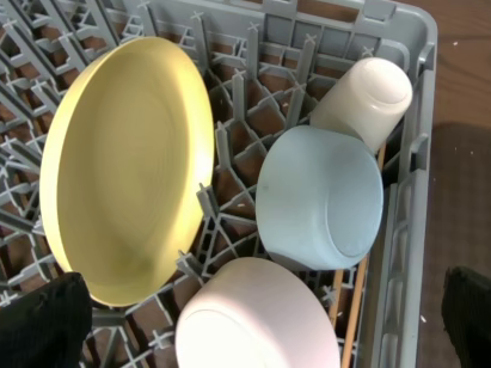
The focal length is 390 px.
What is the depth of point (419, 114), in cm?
32.3
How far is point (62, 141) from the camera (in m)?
0.197
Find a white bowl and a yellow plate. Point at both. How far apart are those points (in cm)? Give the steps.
White bowl: pixel (258, 320), depth ≈ 23.3 cm
Yellow plate: pixel (127, 165), depth ≈ 27.9 cm
Offset in the image plane ≈ 13.2 cm
Depth offset = 27.9 - 23.3 = 4.6 cm
Distance = sqrt(offset in the image plane^2 + depth offset^2) = sqrt(13.2^2 + 4.6^2) = 14.0 cm
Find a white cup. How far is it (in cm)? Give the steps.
Location: (369, 99)
Edge pixels: (336, 83), (397, 123)
Span in pixels = sqrt((397 - 336)^2 + (123 - 83)^2) = 73 px
Real span ≈ 6.2 cm
Distance from the camera = focal length * real span / span in pixels = 390 * 6.2 / 73 = 33.1 cm
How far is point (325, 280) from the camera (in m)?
0.348
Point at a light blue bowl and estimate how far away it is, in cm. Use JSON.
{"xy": [321, 196], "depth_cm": 26.0}
